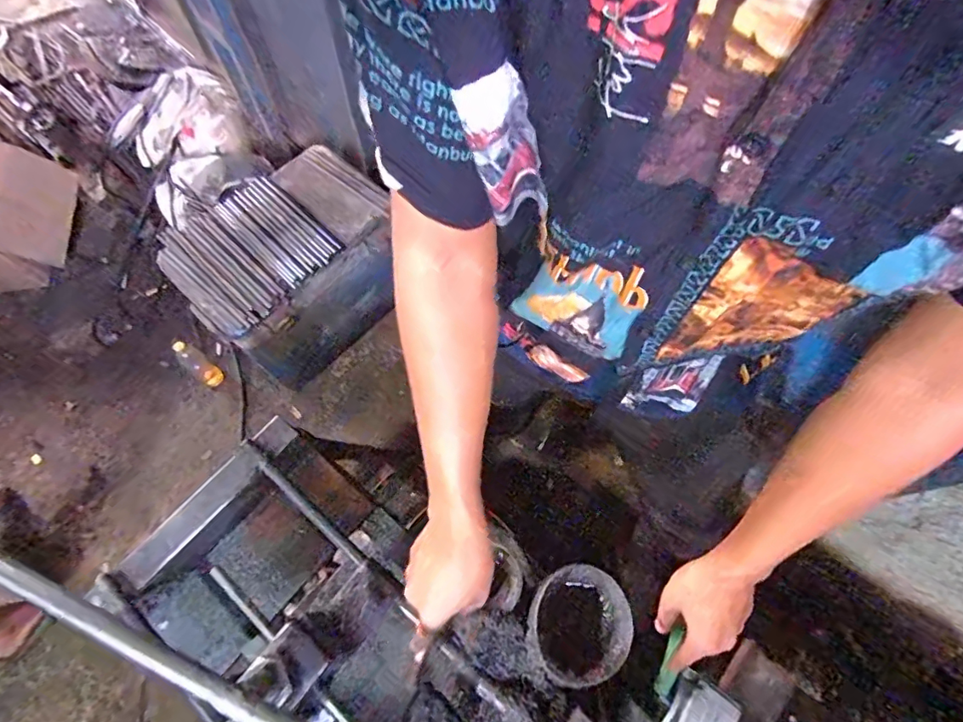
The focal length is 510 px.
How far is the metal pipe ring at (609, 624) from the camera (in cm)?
59.2
